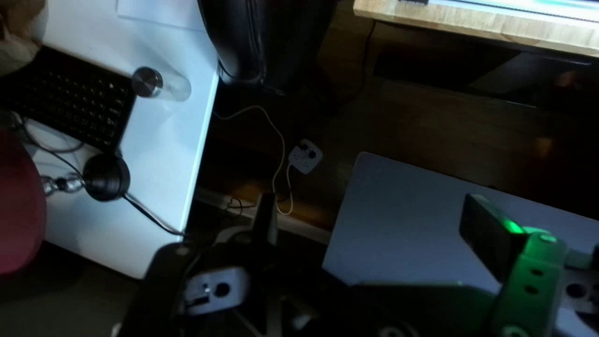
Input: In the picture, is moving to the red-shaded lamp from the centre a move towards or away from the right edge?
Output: Away from.
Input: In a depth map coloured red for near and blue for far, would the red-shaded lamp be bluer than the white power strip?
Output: No.
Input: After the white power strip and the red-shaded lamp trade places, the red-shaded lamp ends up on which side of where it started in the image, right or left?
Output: Right.
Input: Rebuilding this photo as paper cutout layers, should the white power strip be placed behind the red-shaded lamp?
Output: Yes.
